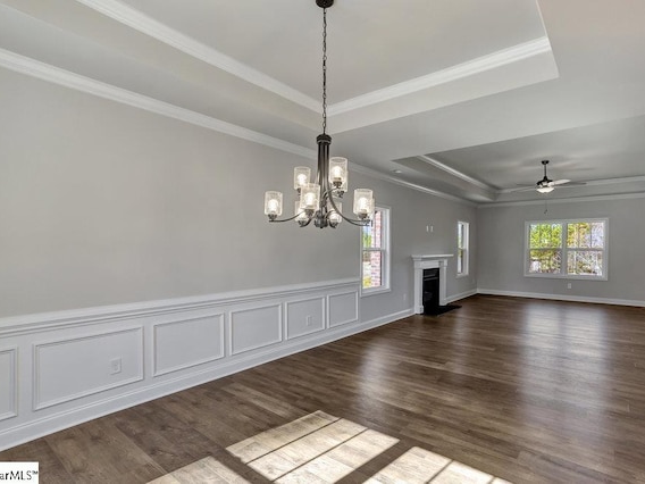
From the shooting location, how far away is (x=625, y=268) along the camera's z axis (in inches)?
317

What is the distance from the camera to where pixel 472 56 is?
284 centimetres

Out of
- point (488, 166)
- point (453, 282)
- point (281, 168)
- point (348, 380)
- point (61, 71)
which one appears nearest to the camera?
point (61, 71)

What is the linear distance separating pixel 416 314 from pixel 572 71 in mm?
5305

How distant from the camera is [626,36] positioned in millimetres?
2080

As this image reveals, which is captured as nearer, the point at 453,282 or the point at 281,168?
the point at 281,168

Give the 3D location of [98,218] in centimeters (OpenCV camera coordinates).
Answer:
(-181, -19, 293)

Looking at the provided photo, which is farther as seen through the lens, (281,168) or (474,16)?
(281,168)

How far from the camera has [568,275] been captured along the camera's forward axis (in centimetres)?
877

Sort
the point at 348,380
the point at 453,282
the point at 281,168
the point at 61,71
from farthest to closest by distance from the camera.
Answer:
the point at 453,282 > the point at 281,168 > the point at 348,380 > the point at 61,71

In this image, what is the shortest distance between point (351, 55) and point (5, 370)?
3424 millimetres

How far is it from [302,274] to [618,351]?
4285 millimetres

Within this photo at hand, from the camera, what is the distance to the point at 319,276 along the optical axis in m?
4.99

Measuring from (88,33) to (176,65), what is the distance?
1.91 ft

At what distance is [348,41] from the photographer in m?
2.68

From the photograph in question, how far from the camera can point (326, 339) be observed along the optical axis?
5.05 m

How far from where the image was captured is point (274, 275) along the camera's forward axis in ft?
14.3

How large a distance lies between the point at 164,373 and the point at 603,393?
413 centimetres

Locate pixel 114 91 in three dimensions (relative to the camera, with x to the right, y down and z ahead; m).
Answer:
(-1.71, -1.24, 2.98)

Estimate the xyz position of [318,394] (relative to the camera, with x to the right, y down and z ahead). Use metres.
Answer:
(-0.03, 1.43, 3.33)

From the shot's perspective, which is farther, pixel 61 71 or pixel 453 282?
pixel 453 282

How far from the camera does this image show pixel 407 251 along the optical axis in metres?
6.85

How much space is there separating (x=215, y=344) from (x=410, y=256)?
14.3ft
